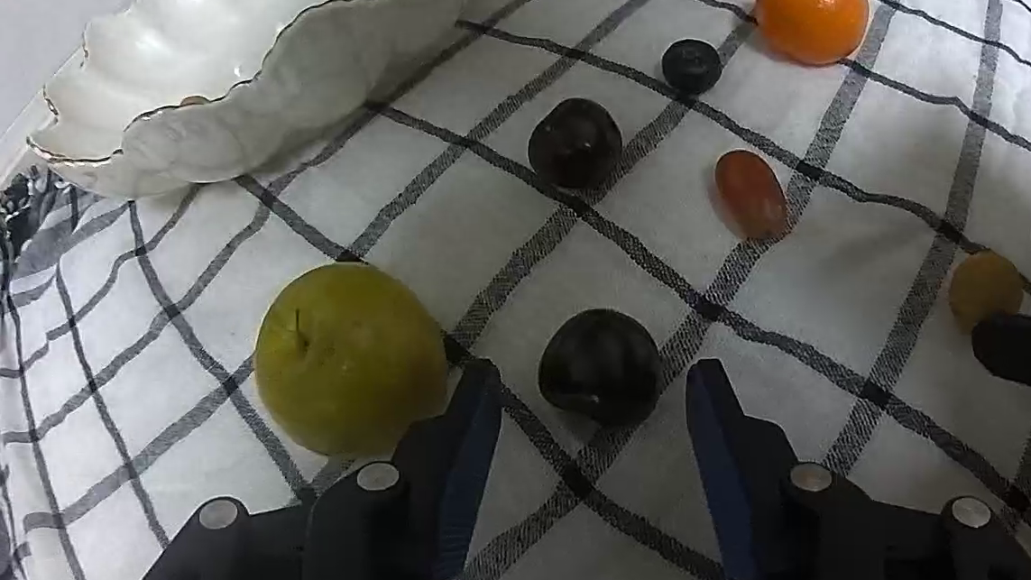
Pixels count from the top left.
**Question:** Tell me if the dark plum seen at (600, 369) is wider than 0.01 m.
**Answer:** Yes

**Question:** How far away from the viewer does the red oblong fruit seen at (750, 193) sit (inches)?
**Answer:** 6.0 in

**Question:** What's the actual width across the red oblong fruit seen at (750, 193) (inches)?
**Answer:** 0.8 in

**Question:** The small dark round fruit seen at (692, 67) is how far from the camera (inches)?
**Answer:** 7.4 in

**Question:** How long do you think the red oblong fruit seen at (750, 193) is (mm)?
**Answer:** 29 mm

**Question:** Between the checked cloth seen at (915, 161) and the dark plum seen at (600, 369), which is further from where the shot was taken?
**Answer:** The checked cloth

